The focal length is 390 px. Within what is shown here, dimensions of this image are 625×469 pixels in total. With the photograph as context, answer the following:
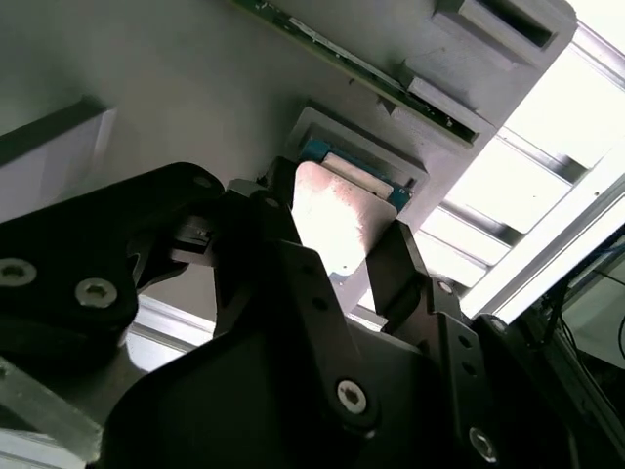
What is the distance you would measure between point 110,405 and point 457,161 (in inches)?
5.98

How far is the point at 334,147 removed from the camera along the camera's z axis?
143mm

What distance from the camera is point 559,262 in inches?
7.79

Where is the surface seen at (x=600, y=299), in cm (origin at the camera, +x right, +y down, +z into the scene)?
(82.5, 19.4, 109.2)

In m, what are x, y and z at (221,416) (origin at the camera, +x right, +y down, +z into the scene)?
(-0.014, 0.029, 0.060)

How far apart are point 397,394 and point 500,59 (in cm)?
12.8

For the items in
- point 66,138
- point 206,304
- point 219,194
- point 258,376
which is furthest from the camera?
point 206,304

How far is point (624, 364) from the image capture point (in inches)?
49.35

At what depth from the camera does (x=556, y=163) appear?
17.2 centimetres

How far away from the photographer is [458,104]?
0.132m

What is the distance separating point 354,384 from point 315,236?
9.3 cm

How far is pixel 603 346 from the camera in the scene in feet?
3.952

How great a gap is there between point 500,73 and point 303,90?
0.076 meters

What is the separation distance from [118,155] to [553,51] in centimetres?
16.9

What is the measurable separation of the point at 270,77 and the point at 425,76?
0.059 m

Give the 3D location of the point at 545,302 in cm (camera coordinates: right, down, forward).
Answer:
(72.9, 22.1, 119.4)

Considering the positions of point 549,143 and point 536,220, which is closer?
point 549,143

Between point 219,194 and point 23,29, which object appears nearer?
point 219,194

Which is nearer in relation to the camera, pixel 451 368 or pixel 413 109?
pixel 451 368

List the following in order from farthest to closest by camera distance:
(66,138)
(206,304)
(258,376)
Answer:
(206,304)
(66,138)
(258,376)

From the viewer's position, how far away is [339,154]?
142 millimetres

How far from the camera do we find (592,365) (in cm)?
132.1

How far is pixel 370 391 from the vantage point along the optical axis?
6.7cm
